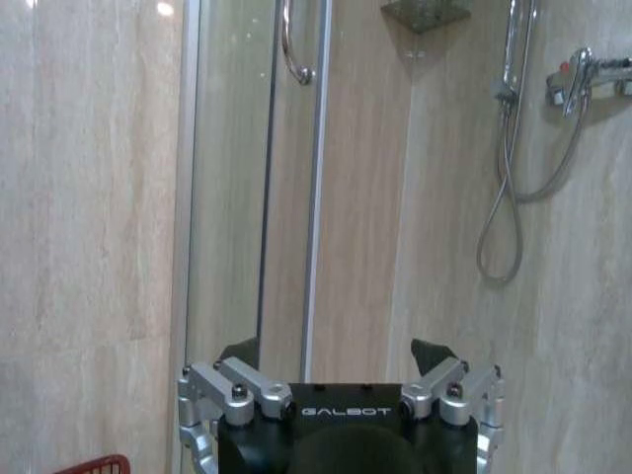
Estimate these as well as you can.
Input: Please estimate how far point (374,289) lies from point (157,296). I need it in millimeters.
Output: About 793 mm.
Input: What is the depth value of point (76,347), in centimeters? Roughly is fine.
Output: 68 cm, roughly.
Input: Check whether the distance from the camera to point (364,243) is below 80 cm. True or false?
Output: false
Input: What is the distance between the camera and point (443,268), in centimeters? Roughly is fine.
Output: It's about 116 cm away.
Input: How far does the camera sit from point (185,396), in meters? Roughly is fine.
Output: The depth is 0.15 m.
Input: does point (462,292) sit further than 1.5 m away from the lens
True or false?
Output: false
